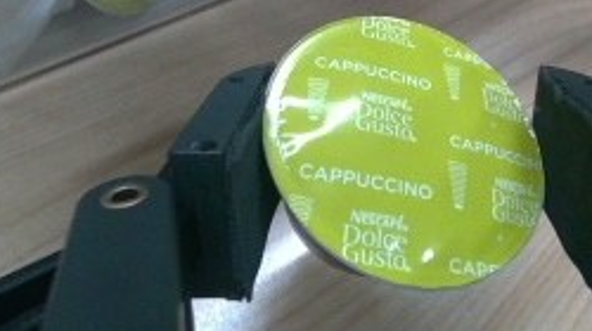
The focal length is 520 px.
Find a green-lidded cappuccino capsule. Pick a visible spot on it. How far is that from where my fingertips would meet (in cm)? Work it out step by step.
Where the fingertips would meet: pixel (397, 91), depth ≈ 10.8 cm
Green-lidded cappuccino capsule: pixel (361, 102), depth ≈ 8.1 cm
Forward = object depth - fingertip depth = 8.1 - 10.8 = -2.7 cm
Right of the fingertips ≈ -0.7 cm
Down from the fingertips ≈ 0.3 cm
Distance = sqrt(forward^2 + right^2 + down^2) = sqrt((-2.7)^2 + (-0.7)^2 + 0.3^2) = 2.8 cm
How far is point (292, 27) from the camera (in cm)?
19.1
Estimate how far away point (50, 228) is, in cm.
13.7
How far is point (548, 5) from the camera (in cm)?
22.1
